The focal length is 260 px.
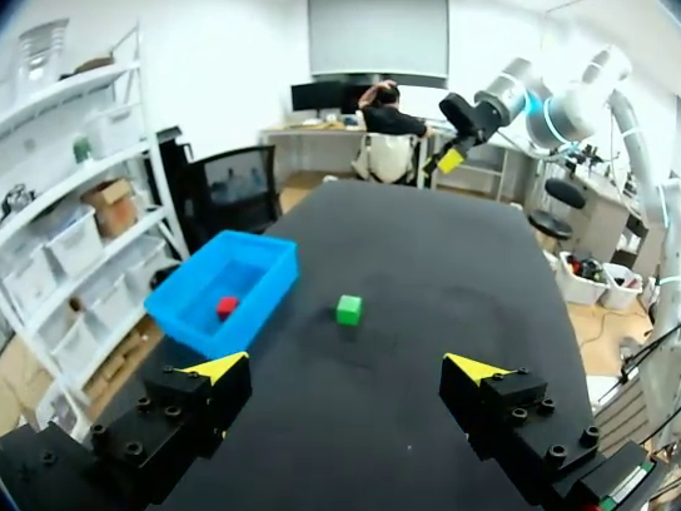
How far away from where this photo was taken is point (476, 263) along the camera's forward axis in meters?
0.501

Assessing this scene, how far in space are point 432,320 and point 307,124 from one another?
9.188ft

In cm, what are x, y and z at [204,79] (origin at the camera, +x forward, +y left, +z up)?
(165.1, 115.3, 149.1)

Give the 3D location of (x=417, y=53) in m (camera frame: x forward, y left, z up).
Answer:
(2.369, -0.899, 2.415)

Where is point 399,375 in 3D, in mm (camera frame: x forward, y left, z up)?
(308, -76, -153)

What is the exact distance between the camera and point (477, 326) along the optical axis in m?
0.365

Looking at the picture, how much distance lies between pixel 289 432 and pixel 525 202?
10.481 ft

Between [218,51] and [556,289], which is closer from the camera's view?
[556,289]

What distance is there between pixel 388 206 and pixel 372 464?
2.122 feet

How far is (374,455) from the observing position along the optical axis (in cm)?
22.0

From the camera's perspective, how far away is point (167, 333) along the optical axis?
1.120 feet

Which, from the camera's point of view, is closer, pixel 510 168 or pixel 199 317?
pixel 199 317

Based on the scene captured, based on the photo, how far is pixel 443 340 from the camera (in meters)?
0.349

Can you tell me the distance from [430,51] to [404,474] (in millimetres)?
3523

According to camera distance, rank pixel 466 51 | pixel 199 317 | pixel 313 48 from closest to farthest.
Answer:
1. pixel 199 317
2. pixel 466 51
3. pixel 313 48

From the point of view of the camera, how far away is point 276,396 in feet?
0.929

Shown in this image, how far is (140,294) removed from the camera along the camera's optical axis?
117.7 cm

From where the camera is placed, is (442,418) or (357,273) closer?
(442,418)

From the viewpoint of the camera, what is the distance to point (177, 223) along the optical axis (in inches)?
53.07

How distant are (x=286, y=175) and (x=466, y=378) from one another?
3.376 m

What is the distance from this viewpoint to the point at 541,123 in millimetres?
360

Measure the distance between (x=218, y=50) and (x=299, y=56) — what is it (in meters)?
1.373

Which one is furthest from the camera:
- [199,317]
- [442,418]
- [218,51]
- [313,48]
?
[313,48]
